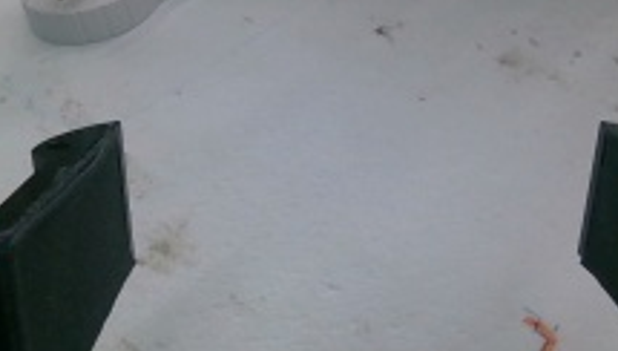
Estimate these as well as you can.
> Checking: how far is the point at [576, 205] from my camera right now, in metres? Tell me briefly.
Looks like 0.185 meters.
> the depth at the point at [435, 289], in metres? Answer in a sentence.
It's about 0.170 meters away.
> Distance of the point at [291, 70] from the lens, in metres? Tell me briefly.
Approximately 0.240 meters.
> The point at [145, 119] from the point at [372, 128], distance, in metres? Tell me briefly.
~0.083 meters
